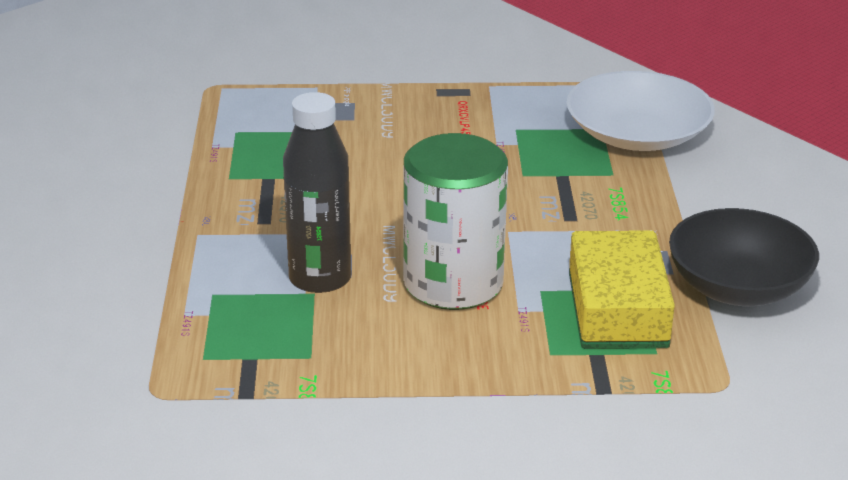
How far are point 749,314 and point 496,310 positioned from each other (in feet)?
0.602

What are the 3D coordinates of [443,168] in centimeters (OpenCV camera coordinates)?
(1.4, -5.0, 111.4)

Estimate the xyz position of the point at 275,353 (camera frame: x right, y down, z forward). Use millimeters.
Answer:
(-104, 79, 1117)

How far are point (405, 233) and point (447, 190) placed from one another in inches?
2.57

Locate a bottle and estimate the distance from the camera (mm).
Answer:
(317, 197), 1132 mm

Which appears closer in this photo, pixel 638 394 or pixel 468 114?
pixel 638 394

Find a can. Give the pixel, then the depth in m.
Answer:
(454, 220), 1.114 m

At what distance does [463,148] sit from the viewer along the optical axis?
3.730ft

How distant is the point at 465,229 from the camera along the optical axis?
1.119 m

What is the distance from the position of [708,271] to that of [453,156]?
220mm

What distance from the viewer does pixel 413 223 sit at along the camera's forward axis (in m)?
1.133

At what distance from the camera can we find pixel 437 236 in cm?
112.4

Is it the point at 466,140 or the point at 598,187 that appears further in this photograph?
the point at 598,187

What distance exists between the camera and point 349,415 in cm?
106.2

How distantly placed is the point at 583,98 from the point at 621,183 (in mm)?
116

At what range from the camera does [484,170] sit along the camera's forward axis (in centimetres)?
111.2

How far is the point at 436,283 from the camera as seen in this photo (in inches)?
45.12

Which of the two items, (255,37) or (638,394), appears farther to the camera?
(255,37)

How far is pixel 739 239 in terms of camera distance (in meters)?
1.216
